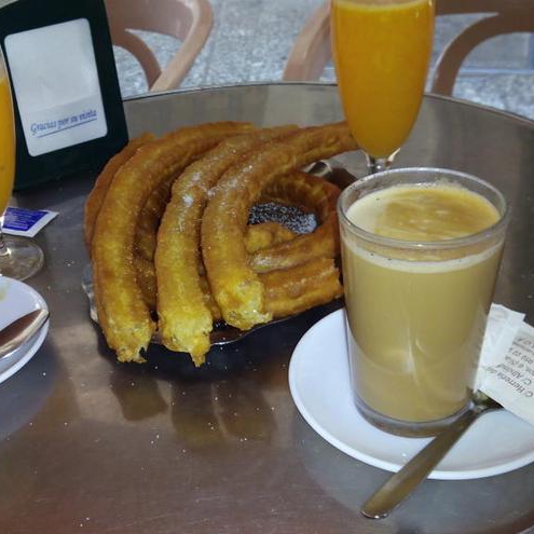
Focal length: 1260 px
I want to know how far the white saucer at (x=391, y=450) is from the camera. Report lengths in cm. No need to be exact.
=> Depth: 60 cm.
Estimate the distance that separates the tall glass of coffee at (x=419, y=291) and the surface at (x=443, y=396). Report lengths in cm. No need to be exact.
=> 6 cm
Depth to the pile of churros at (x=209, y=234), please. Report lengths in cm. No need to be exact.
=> Around 70 cm.
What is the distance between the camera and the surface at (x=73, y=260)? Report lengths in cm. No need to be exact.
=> Roughly 79 cm.
